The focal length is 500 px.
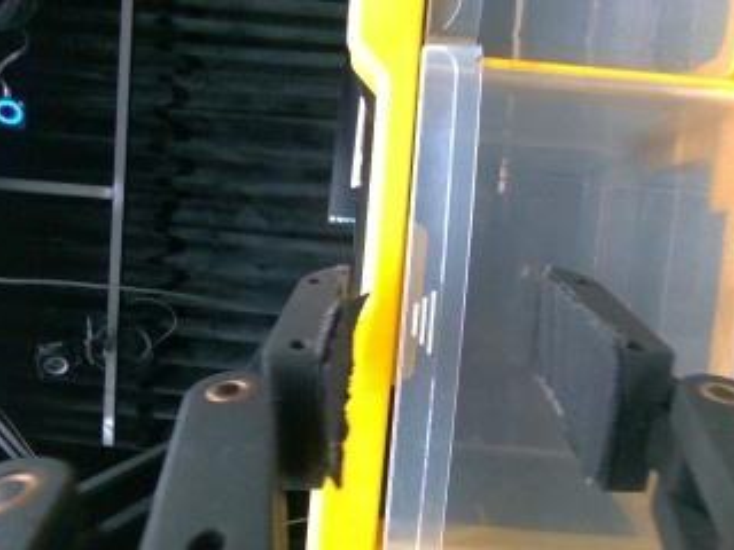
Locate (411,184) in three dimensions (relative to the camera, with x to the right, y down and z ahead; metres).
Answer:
(0.010, -0.021, 0.113)

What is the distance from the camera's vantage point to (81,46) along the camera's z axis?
6.625 ft

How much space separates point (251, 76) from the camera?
2.058 metres

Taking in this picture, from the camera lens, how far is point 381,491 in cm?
11.9

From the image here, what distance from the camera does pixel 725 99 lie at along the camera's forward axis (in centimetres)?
11.6

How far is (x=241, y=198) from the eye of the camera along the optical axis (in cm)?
206.5

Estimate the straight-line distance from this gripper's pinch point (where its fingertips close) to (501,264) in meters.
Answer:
0.023

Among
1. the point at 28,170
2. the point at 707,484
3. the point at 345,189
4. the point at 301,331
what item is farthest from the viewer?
the point at 28,170

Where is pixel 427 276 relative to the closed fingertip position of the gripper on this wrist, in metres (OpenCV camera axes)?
(-0.004, -0.007, -0.001)

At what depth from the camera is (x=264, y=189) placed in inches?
81.40

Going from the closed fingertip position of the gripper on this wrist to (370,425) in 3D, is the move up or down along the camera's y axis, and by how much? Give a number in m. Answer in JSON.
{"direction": "down", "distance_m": 0.028}

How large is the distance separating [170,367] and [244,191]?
0.775 meters

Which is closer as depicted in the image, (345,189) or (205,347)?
(345,189)

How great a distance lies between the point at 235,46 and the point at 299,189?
2.050ft

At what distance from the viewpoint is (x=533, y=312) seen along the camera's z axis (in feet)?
0.379

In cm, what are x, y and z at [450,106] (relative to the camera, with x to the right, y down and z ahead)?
(1.8, -3.6, 10.6)

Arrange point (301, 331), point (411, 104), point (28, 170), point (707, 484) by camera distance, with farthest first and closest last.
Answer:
point (28, 170), point (411, 104), point (301, 331), point (707, 484)

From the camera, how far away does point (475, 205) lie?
0.406 feet

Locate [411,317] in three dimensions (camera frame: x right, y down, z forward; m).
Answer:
(0.010, 0.010, 0.114)

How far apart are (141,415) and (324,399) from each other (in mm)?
2259

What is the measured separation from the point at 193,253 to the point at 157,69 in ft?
2.442

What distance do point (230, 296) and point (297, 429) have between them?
6.790 feet

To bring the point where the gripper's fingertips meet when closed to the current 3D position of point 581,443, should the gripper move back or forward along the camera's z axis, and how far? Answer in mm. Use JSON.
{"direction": "back", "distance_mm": 31}

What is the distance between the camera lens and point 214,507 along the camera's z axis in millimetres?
50

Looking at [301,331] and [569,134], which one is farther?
[569,134]

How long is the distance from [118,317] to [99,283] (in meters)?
0.154

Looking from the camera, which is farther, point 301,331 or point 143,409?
point 143,409
